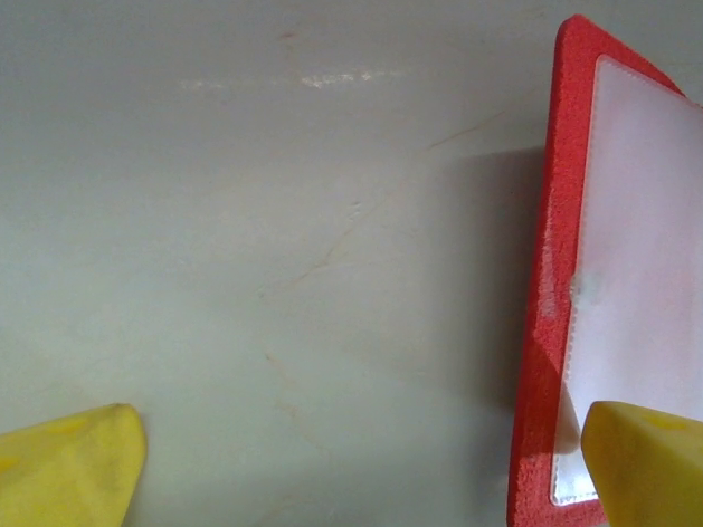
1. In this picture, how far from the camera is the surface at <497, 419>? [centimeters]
11.1 centimeters
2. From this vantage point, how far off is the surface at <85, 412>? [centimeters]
8.7 centimeters
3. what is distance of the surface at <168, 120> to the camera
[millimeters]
102 millimeters
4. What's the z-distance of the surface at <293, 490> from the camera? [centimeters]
10.0 centimeters
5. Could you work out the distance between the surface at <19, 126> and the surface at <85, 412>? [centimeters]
6.4 centimeters
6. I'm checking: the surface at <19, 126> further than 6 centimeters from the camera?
yes
